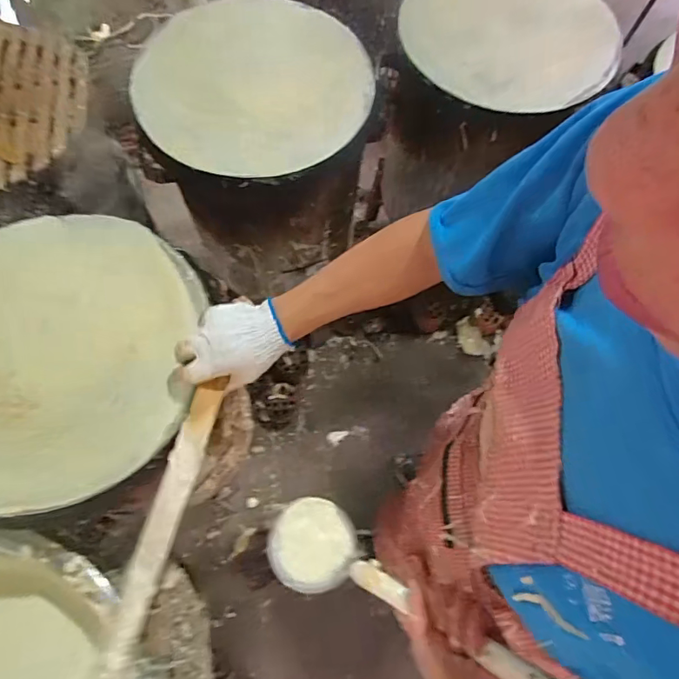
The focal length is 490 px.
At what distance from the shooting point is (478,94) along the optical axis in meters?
0.821

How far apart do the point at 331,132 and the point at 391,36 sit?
0.504 m

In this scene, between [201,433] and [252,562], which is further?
[252,562]

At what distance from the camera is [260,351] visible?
1.849ft

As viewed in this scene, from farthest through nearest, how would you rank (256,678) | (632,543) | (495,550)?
(256,678), (495,550), (632,543)

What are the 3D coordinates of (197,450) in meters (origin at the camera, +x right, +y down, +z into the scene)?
(-0.160, 0.125, 0.565)

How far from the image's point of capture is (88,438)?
0.596m

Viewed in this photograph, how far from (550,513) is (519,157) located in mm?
253

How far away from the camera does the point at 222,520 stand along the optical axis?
1.310 m

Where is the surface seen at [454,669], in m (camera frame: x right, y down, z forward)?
(0.092, 0.262, 0.402)

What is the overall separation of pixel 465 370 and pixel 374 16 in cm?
95.9

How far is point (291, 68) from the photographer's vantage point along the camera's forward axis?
0.829 m

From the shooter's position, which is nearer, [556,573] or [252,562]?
[556,573]

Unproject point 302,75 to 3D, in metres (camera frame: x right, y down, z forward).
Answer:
(-0.064, -0.450, 0.828)

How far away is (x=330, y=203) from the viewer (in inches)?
35.64

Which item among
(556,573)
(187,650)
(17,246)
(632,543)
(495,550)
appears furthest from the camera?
(187,650)

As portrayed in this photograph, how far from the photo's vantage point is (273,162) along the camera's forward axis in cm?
75.3

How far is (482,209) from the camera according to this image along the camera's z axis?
400mm

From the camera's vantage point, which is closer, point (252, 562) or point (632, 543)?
point (632, 543)

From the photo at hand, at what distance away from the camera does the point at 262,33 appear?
0.844 m

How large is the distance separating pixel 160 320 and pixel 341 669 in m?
1.022

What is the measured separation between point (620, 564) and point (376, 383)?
4.115 ft

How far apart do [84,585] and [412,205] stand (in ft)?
3.144
